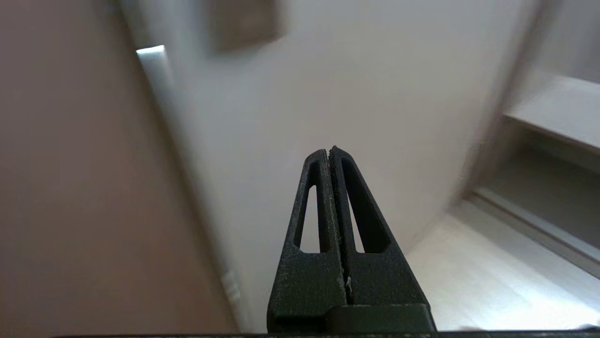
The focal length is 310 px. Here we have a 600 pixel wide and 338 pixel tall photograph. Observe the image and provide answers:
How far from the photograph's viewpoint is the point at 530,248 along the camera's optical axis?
3.460ft

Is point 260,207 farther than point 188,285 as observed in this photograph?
No

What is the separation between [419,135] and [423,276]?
0.550m

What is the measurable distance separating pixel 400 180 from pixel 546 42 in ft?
1.853

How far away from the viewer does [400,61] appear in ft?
1.706

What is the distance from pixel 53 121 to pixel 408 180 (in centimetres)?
73.4

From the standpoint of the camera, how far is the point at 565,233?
102.9cm

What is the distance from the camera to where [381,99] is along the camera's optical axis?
21.14 inches

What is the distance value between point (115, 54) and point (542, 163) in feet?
4.985

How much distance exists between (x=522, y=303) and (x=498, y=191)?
419 mm

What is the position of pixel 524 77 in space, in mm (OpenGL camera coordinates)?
(673, 282, -903)

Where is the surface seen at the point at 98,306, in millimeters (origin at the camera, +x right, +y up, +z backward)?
(-339, -227, -513)

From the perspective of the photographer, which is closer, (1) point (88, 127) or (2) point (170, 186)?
(1) point (88, 127)

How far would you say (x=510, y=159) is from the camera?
126.9 cm

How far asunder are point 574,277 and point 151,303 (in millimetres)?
1231

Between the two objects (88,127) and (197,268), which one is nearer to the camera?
(88,127)

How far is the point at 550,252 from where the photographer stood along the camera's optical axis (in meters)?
1.034

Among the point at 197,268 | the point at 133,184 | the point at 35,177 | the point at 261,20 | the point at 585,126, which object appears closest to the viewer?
the point at 261,20

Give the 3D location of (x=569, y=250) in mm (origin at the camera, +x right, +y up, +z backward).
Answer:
(901, -262, -1006)

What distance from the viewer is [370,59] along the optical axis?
466mm

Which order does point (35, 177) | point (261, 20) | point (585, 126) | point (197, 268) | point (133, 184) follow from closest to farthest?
point (261, 20) → point (35, 177) → point (133, 184) → point (197, 268) → point (585, 126)

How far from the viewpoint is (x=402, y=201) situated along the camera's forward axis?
84.7cm

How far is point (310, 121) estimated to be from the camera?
443mm
